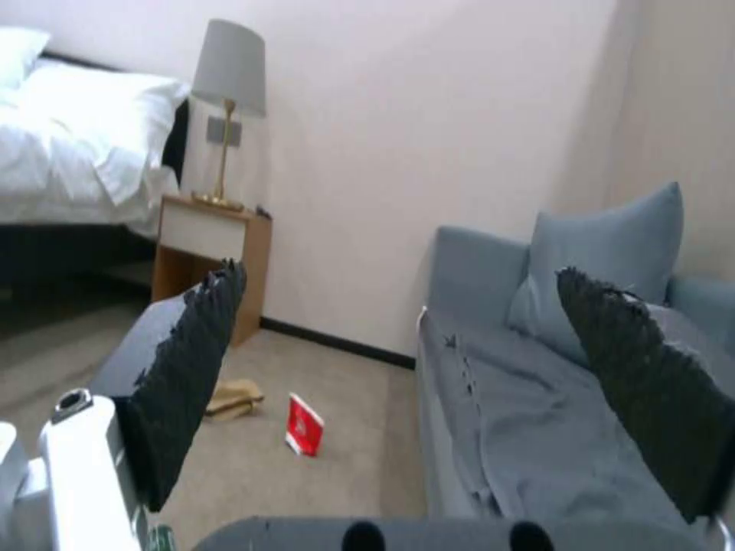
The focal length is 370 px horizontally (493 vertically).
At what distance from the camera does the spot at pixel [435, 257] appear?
approx. 68.8 inches
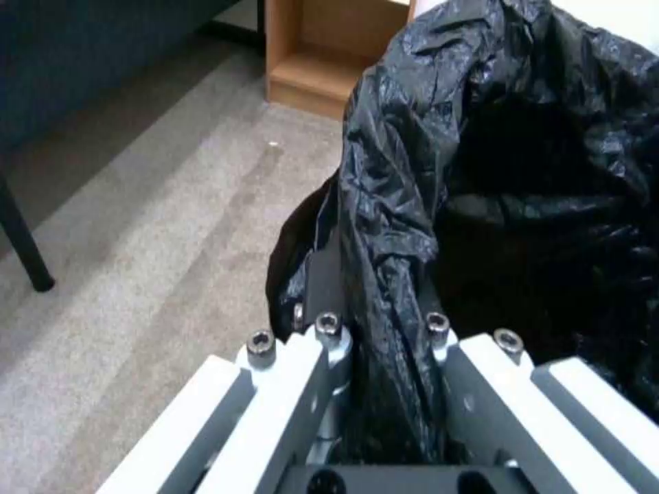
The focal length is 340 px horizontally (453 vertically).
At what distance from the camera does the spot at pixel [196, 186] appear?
approx. 30.1 inches
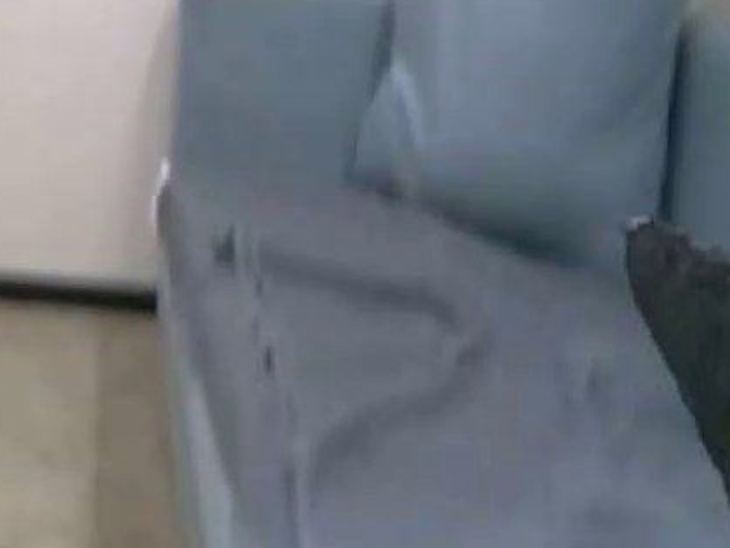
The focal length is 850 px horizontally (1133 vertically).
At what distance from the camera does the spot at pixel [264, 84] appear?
approx. 65.3 inches
